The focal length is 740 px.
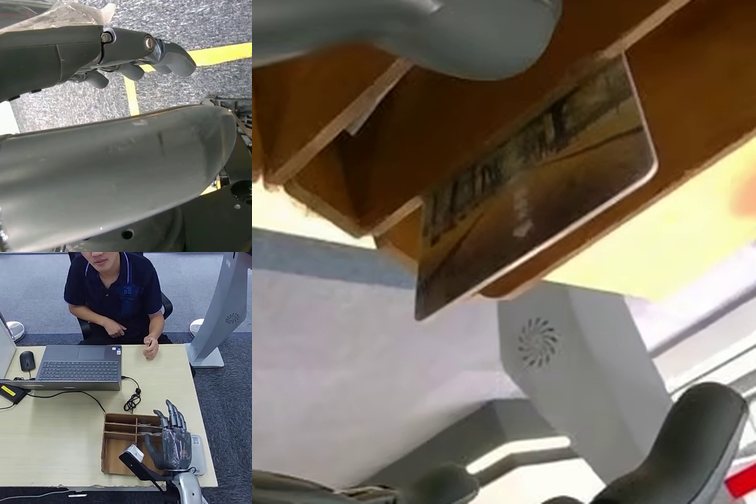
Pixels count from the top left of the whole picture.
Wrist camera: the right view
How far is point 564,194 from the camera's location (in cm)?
12.4

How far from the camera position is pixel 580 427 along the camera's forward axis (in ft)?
3.754

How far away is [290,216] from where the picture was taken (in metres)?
0.339

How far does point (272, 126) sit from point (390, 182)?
26 mm

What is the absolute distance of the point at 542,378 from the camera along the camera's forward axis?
119.6cm

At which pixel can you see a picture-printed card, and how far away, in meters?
[535,180], 0.132 meters

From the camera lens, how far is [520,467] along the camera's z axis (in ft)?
9.471

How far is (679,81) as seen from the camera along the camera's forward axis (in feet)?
0.505

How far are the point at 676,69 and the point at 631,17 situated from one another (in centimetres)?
2.5

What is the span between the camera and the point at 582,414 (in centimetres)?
114.7

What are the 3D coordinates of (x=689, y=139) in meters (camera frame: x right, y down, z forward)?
(0.038, -0.023, 0.150)

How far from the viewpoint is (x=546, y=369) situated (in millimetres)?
1193

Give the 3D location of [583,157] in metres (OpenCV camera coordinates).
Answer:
(0.014, -0.016, 0.127)

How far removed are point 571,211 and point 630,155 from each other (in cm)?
1.3
